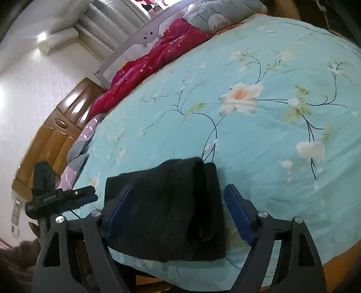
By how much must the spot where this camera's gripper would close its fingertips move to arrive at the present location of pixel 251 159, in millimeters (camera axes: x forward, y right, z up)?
(35, 93, 22)

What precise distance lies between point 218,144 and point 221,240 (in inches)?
5.60

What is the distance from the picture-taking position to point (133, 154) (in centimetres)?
38.9

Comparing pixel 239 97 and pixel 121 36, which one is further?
pixel 121 36

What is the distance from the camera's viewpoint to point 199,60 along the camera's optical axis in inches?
20.41

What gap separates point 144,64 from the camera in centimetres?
88.5

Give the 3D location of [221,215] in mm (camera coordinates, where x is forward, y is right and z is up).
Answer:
(145, 49, -78)

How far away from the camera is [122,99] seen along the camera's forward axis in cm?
107.3

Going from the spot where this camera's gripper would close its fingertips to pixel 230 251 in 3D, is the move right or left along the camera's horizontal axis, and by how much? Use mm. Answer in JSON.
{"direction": "right", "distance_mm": 60}

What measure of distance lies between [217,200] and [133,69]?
4.153ft

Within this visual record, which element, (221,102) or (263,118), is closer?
(263,118)

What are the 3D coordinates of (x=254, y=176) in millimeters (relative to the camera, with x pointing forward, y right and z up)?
(150, 93, -34)

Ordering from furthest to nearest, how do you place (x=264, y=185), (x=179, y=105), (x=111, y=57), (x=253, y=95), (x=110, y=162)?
(x=111, y=57), (x=110, y=162), (x=179, y=105), (x=253, y=95), (x=264, y=185)

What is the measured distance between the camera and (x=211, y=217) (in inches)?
5.68

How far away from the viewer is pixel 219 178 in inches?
7.11

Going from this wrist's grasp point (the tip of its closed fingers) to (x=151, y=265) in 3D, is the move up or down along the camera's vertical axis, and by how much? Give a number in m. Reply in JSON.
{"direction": "down", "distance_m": 0.159}

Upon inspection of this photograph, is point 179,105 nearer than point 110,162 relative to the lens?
Yes

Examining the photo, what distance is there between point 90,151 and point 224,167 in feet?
3.040

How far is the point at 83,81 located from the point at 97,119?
3.399 feet

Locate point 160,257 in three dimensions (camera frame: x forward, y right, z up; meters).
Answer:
(0.142, -0.024, -0.144)

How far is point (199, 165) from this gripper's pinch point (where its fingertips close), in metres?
0.054

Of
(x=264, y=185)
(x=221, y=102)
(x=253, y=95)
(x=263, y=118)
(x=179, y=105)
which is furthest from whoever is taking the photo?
(x=179, y=105)

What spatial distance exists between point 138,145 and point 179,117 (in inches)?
5.97

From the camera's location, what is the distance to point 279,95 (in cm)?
17.7

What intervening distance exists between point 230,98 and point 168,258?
11.66 inches

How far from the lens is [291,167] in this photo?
123 millimetres

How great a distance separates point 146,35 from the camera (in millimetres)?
1222
